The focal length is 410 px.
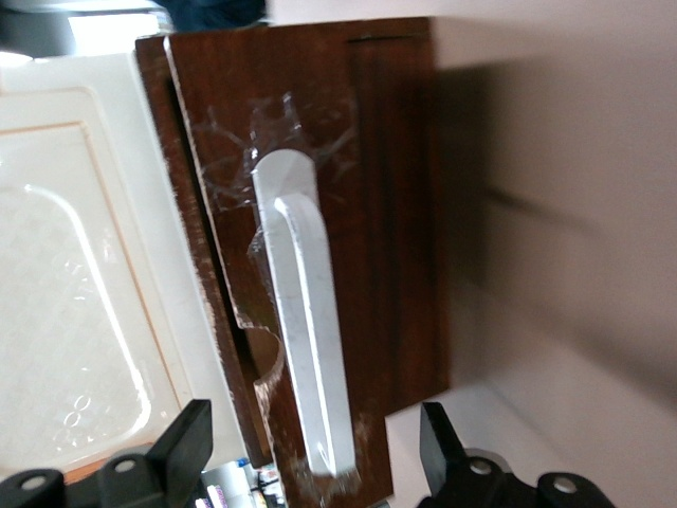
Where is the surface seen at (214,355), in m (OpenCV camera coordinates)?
(-0.103, 0.077, 0.331)

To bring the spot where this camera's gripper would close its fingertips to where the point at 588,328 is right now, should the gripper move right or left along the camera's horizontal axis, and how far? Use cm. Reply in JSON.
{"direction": "right", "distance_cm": 16.0}

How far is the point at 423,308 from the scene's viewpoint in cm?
38.2

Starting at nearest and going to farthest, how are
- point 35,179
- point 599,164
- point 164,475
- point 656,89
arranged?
point 164,475 < point 656,89 < point 599,164 < point 35,179

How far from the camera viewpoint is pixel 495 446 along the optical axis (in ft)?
1.244

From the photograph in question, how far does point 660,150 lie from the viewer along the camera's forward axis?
18.1cm

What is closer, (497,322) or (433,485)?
(433,485)

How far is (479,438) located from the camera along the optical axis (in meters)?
0.403

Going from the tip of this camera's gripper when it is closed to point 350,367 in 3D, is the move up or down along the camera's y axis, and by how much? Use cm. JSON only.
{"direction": "down", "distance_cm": 2.4}

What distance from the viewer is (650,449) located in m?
0.227

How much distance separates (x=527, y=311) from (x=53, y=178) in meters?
0.328

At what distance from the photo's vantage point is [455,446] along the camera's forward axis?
119 millimetres

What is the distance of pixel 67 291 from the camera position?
0.281 meters

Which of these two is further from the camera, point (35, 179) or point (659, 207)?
point (35, 179)

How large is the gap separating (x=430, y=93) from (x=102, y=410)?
0.353m

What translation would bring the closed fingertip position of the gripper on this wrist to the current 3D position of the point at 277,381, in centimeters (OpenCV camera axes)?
(-2.6, 2.0, 7.9)

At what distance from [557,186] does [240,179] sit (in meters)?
0.179

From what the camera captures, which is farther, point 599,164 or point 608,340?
point 608,340

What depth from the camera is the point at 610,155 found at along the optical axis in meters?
0.202

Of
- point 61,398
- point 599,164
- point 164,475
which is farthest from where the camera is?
point 61,398

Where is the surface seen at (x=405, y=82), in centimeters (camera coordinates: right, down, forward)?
(4.8, -13.3, 30.7)

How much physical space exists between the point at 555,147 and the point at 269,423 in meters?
0.235

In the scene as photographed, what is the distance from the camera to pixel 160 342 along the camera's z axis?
31.4 cm

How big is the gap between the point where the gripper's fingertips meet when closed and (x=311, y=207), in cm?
8.1

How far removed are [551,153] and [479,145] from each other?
63 millimetres

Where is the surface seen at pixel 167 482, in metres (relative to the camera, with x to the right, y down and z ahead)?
(-0.048, 0.061, 0.111)

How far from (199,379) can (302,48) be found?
263mm
